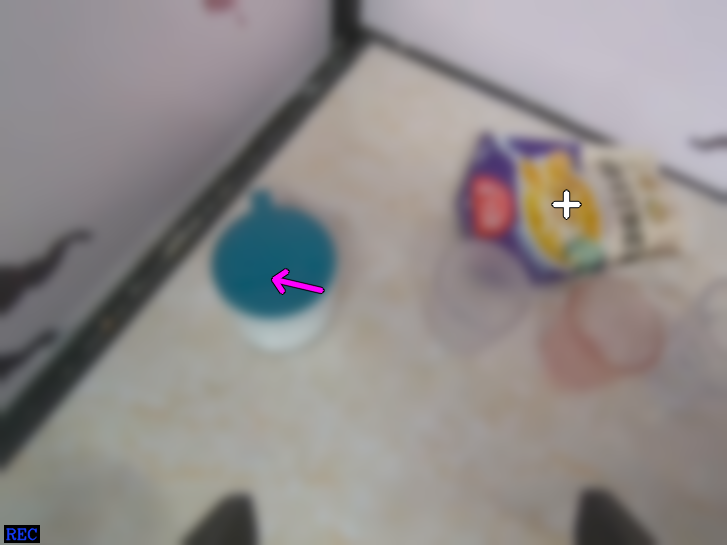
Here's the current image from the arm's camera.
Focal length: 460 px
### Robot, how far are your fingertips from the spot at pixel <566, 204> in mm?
Around 432 mm to the spot at pixel <566, 204>.

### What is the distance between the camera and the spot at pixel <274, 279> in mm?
Its depth is about 312 mm.

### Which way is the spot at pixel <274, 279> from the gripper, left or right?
Left, as far as I can tell.

